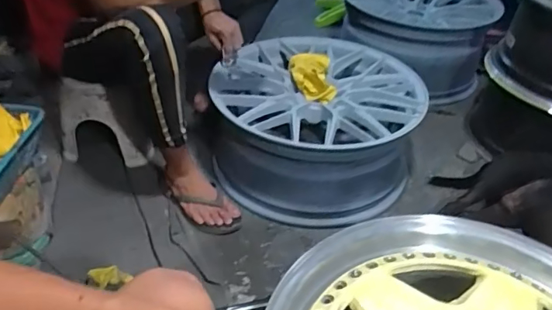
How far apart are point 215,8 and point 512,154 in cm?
88.2

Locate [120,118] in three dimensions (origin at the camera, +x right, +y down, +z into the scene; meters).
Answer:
(-0.407, -0.094, 1.253)

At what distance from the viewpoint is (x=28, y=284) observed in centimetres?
35.2

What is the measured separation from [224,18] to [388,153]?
54.9 centimetres

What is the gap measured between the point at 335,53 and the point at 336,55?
10 millimetres

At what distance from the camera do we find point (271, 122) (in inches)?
44.28

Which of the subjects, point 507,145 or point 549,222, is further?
point 507,145

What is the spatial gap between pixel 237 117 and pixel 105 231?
0.405 meters

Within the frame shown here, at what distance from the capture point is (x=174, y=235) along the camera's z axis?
3.644 feet

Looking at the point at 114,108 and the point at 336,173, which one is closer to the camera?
the point at 336,173

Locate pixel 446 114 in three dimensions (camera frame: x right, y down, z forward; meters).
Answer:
(0.585, -0.139, 1.639)

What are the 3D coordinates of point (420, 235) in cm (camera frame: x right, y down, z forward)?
(20.4, 11.4, 67.4)

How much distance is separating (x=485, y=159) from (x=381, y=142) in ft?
1.726

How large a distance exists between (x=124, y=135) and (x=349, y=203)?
0.621 m

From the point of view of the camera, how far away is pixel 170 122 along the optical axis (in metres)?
1.012

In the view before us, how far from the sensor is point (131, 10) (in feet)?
2.957

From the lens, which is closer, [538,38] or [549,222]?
[549,222]

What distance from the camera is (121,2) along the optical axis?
3.156ft

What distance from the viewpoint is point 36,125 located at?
3.326ft

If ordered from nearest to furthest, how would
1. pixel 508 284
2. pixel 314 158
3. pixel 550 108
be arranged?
pixel 508 284
pixel 314 158
pixel 550 108

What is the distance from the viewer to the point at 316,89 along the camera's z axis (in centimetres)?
124.0

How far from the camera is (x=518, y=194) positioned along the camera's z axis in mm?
1176

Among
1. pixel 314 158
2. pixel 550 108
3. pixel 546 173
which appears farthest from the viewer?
pixel 550 108
